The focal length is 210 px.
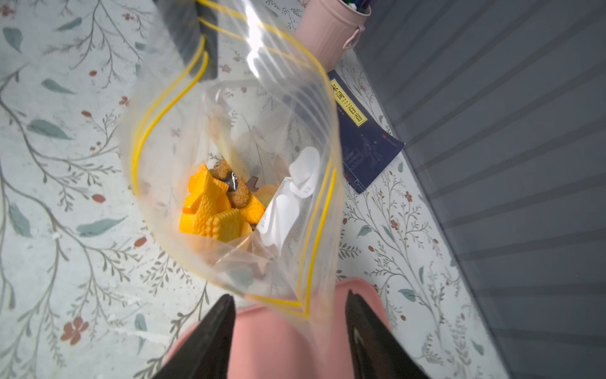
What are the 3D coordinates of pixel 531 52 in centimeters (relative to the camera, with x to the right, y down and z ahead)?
(33.2, -17.3, 29.6)

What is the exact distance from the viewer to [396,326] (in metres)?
0.25

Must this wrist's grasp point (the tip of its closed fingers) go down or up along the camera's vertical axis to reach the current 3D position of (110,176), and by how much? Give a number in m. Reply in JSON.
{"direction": "up", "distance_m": 0.059}

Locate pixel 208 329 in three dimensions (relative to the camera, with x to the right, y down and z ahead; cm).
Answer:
(-2.6, 4.1, 6.5)

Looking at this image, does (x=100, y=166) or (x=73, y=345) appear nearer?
(x=73, y=345)

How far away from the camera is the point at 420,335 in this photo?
264 millimetres

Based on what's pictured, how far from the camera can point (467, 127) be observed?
1.190 ft

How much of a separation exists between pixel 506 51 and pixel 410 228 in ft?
0.93

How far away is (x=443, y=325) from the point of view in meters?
0.29

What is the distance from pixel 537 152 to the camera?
0.30 meters

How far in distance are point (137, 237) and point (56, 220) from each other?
53 mm

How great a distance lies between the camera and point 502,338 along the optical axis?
0.34 meters

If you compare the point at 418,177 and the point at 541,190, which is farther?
the point at 418,177

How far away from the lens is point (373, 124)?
368 mm

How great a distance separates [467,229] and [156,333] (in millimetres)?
461

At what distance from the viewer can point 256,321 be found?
0.19m

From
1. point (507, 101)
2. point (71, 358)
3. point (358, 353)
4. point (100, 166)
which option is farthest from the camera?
point (507, 101)

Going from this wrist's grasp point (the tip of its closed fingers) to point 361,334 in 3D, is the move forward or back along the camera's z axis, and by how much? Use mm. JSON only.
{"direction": "back", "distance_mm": 17}

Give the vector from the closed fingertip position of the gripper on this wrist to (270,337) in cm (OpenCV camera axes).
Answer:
(-2.1, 7.5, 9.3)

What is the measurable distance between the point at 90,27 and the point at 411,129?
1.703ft

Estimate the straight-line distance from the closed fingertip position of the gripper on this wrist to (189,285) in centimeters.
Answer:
12.6

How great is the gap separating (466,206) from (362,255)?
24.0 centimetres

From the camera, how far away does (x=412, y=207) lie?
1.183ft

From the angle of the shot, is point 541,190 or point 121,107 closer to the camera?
point 121,107

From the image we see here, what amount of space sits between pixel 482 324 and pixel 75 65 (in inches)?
23.73

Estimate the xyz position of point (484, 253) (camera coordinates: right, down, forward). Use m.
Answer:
(0.317, 0.104, 0.353)

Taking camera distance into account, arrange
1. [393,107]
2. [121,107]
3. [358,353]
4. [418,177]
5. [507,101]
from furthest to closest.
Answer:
[393,107]
[418,177]
[507,101]
[121,107]
[358,353]
